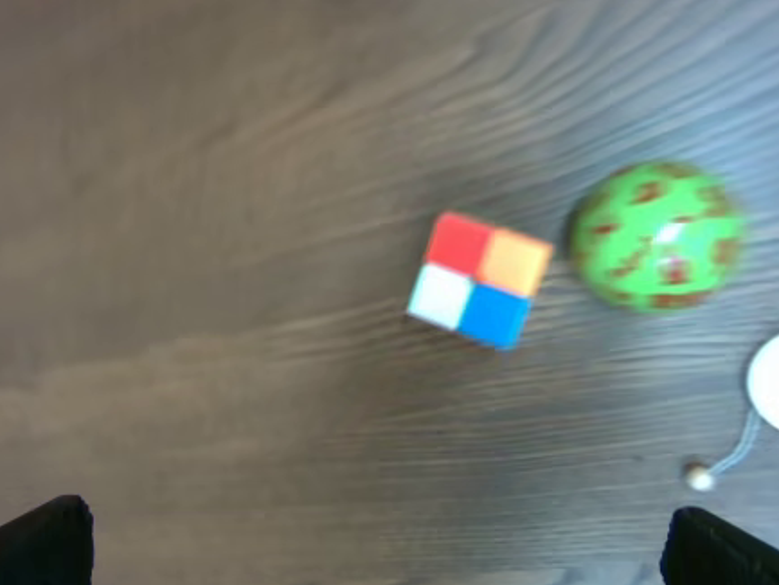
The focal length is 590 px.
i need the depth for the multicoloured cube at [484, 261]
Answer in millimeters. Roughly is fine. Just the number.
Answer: 259
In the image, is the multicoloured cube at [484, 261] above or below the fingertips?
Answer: above
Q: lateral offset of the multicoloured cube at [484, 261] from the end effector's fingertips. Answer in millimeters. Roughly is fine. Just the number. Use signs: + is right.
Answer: 46
